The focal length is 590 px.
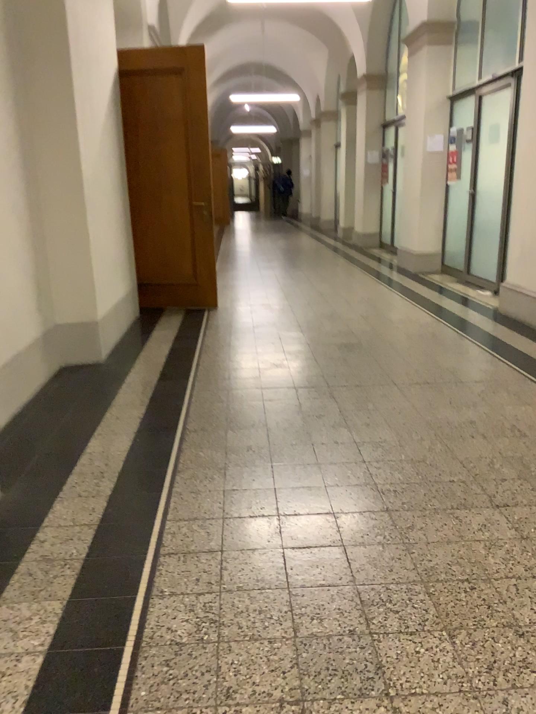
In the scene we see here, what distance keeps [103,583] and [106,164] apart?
11.9ft

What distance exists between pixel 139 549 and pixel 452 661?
99 cm

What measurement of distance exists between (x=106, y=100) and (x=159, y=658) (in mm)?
4177

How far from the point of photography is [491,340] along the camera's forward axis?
13.8ft

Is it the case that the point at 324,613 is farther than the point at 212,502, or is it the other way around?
the point at 212,502

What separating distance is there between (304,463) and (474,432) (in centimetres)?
85

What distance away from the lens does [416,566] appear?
1.81m

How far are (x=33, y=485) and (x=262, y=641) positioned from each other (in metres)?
1.24

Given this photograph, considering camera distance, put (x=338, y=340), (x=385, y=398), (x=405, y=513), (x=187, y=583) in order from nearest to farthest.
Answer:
(x=187, y=583), (x=405, y=513), (x=385, y=398), (x=338, y=340)

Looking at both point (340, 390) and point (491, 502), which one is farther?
point (340, 390)

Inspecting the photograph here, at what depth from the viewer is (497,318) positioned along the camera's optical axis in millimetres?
4719

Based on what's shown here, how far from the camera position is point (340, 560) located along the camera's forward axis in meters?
1.84

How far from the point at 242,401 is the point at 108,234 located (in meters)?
2.16

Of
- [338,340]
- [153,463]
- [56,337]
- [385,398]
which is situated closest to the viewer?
[153,463]

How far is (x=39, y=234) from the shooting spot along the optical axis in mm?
3668

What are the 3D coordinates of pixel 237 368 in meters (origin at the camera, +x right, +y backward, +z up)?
(-0.19, -3.76, -0.12)

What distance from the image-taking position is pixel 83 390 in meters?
3.42

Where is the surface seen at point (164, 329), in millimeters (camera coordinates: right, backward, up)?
(-830, -4812, 163)

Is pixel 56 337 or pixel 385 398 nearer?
pixel 385 398

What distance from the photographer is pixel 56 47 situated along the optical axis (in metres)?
3.58

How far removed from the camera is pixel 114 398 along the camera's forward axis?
10.8ft

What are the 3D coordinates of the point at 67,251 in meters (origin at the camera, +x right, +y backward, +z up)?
(-1.29, -3.82, 0.63)

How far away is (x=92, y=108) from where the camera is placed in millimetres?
4215
